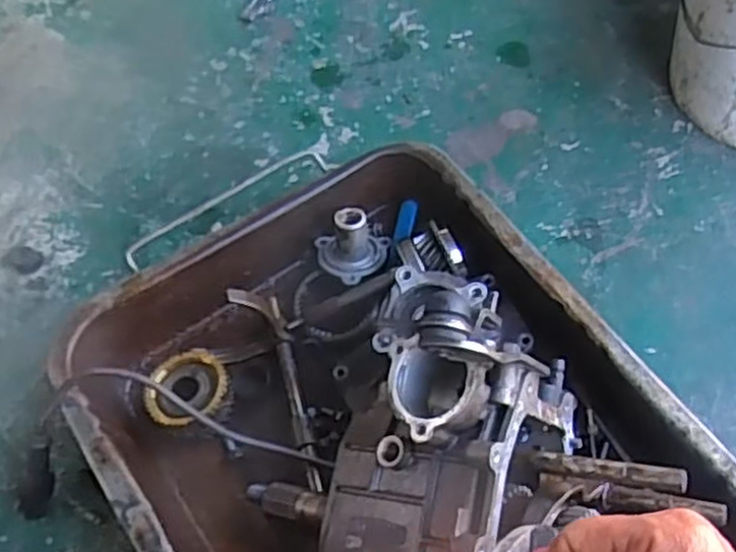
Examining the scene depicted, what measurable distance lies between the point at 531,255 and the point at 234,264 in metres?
0.317

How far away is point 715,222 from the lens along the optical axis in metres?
0.832

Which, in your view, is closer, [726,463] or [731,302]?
[726,463]

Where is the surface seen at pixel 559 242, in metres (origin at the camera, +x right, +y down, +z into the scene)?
(0.229, -0.041, 0.863)

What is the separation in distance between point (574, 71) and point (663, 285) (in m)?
0.357

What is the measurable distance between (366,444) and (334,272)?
10.32 inches

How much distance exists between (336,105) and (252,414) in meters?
0.422

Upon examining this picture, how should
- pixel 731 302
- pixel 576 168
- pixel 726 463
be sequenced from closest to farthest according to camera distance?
pixel 726 463, pixel 731 302, pixel 576 168

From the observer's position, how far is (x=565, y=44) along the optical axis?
997mm

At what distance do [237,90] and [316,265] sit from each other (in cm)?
31.5

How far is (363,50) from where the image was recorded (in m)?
1.051

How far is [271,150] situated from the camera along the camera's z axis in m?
0.981

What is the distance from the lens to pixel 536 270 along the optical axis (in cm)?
73.6

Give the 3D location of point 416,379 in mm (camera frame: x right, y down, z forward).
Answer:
(40, 80, 585)

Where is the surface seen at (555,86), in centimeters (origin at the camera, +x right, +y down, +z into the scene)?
(25.3, -25.5, 97.7)

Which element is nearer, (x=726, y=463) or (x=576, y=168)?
(x=726, y=463)

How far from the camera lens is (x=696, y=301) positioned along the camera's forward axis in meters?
0.782

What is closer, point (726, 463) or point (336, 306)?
point (726, 463)

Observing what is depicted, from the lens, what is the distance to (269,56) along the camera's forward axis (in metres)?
1.065

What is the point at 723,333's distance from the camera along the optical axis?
29.98 inches

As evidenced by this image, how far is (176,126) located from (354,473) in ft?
1.927

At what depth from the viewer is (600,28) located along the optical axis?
3.421 feet

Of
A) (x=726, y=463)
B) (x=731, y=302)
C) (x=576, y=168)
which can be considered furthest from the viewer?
(x=576, y=168)
